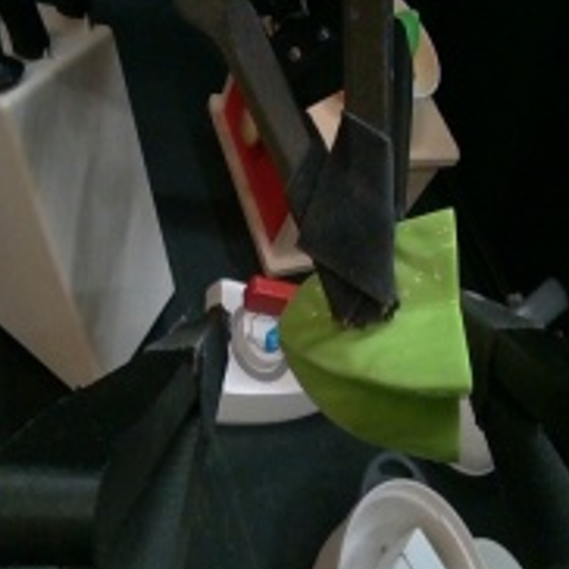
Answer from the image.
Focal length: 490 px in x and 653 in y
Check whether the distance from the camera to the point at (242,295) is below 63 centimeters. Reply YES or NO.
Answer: YES.
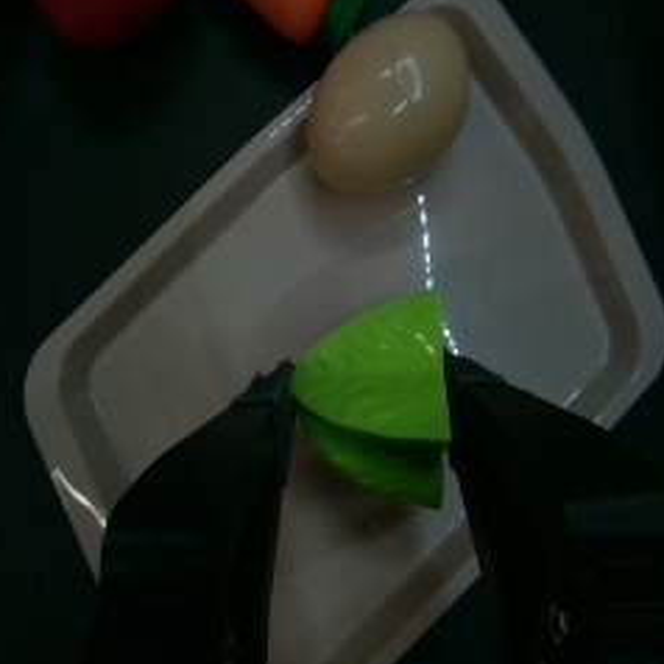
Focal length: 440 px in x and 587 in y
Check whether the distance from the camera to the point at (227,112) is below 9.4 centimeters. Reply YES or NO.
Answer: NO.
